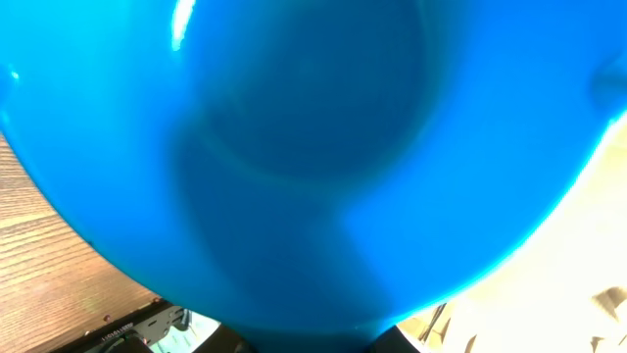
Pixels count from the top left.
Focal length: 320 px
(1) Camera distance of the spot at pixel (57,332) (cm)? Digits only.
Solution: 38.4
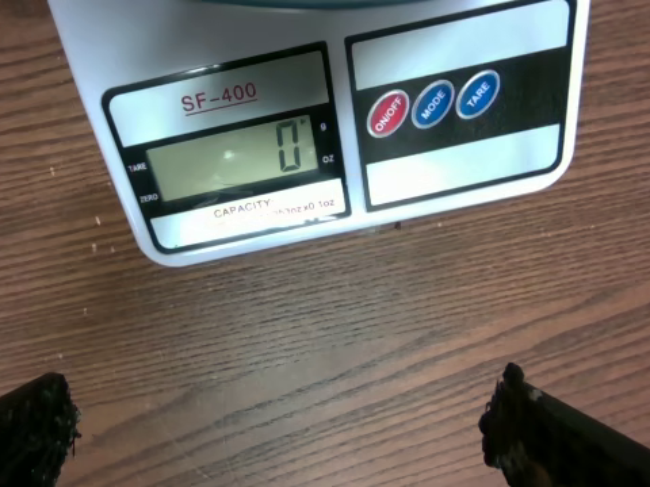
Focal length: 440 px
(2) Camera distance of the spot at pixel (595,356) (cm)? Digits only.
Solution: 20.6
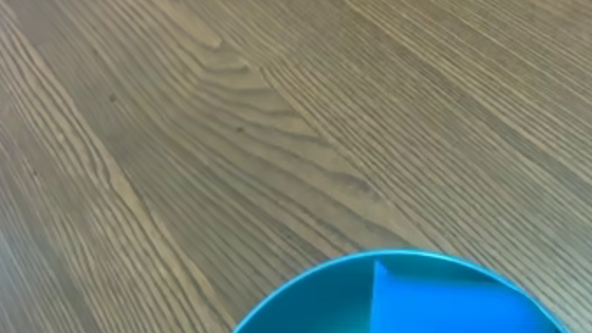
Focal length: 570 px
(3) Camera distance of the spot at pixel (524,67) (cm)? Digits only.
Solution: 36.8
